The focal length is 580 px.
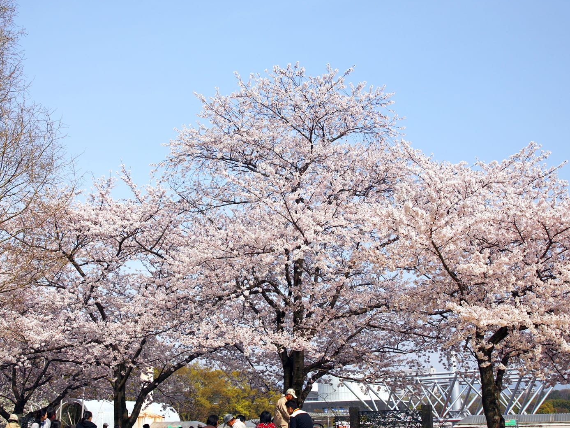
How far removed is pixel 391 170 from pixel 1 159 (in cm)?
1232

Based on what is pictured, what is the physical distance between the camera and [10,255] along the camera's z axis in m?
12.7

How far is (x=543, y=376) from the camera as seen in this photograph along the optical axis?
48.5 ft

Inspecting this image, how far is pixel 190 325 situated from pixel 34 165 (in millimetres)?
8330

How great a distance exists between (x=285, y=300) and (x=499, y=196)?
714cm

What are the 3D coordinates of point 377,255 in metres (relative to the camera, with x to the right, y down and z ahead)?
(2.30, 1.05, 14.82)

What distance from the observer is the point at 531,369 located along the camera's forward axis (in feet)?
47.3

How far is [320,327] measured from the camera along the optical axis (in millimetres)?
16544

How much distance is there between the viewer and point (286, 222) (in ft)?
57.5

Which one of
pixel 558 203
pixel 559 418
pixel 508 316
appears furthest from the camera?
pixel 559 418

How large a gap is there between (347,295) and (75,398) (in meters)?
16.4

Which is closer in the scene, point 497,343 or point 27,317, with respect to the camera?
point 497,343

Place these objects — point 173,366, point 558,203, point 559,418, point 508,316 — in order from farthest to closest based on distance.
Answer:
point 559,418 → point 173,366 → point 558,203 → point 508,316

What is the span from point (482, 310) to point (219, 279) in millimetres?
7953

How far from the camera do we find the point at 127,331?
62.0 ft

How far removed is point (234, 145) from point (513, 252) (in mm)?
9514

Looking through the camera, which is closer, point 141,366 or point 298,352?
point 298,352

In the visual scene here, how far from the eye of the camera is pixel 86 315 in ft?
72.7

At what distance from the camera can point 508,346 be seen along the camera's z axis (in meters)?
15.0

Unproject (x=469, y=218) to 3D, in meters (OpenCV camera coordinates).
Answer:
(4.52, 0.12, 14.69)

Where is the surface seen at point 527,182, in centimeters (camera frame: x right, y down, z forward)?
(772, -101, 1931)

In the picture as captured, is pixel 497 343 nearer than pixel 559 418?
Yes

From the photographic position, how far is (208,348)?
18.6 m
